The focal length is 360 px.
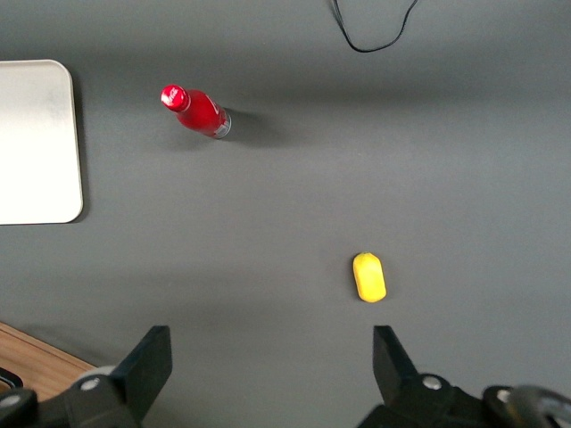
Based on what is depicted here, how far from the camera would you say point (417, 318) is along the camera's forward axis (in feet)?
2.014

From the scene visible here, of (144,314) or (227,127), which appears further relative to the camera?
(144,314)

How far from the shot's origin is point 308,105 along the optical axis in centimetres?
57.0

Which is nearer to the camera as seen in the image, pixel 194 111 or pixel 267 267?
pixel 194 111

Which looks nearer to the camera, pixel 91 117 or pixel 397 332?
pixel 91 117

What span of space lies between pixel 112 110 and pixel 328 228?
39.9cm

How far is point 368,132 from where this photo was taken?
575 mm

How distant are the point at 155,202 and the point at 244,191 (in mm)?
148

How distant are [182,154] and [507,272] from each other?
579mm

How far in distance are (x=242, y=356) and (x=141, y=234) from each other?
275mm

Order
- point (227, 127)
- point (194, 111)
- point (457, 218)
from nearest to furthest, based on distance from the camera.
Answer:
point (194, 111) → point (227, 127) → point (457, 218)

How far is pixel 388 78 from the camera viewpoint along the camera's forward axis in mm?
565

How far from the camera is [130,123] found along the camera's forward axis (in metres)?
0.574

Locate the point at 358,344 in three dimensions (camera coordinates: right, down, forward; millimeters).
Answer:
(118, 234, 622)

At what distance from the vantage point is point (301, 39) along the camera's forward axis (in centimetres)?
55.6

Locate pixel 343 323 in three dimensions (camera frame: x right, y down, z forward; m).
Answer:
(0.090, 0.195, 0.616)

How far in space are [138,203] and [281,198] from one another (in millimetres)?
237

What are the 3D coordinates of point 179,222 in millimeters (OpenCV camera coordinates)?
(-186, 19, 592)

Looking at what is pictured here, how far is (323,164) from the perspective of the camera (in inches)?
22.88

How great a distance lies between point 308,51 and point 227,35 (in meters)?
0.128

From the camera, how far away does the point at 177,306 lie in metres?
0.613

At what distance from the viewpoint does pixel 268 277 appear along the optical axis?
605 mm

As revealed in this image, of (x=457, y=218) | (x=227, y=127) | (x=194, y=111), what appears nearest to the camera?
(x=194, y=111)
